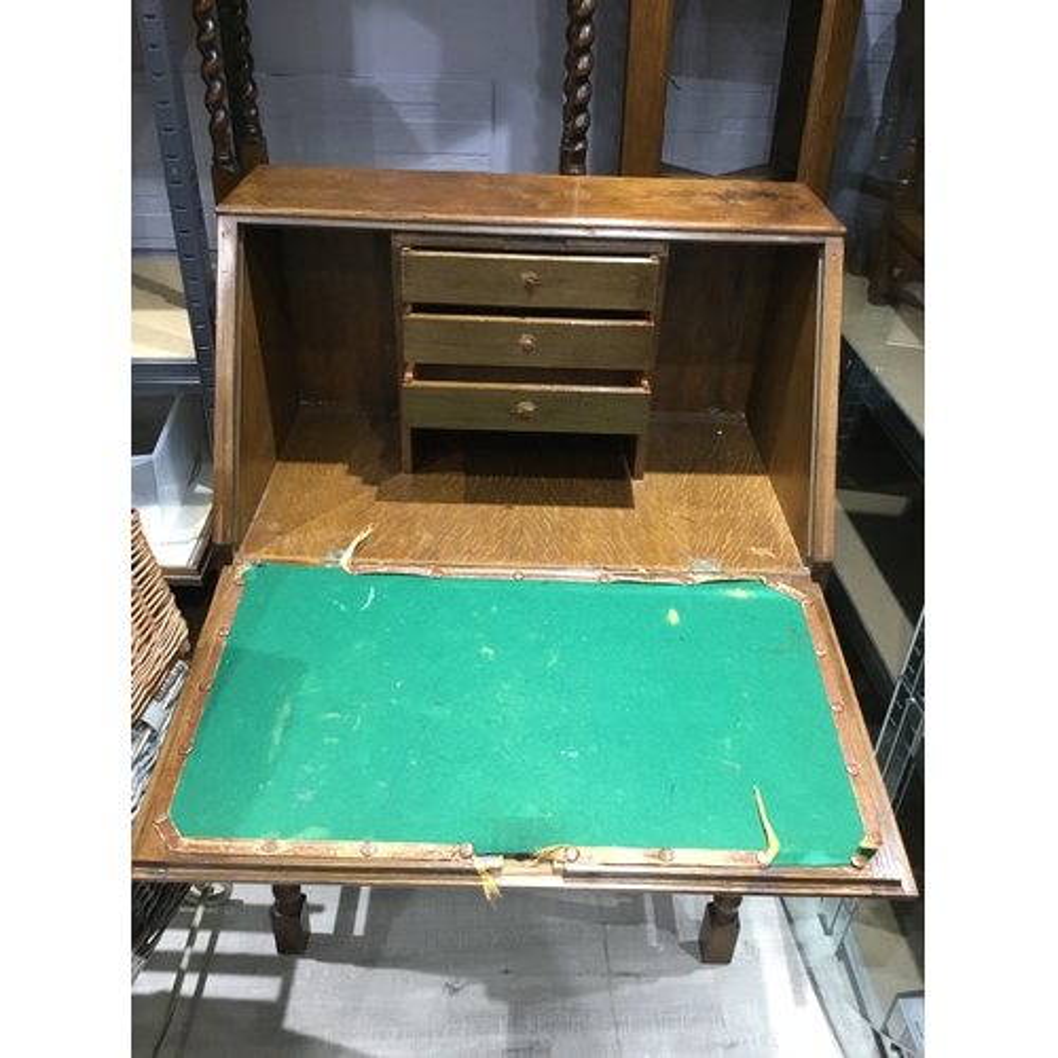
[request] Can you tell how far the wooden bureau top near (532, 204) is from the camera?
[reply] ~1.64 m
[request] How much length does the wooden bureau top near (532, 204) have?
[reply] ~0.70 m
[request] What depth does the camera see the green felt writing surface near (515, 718) at?
[reply] ~1.47 m
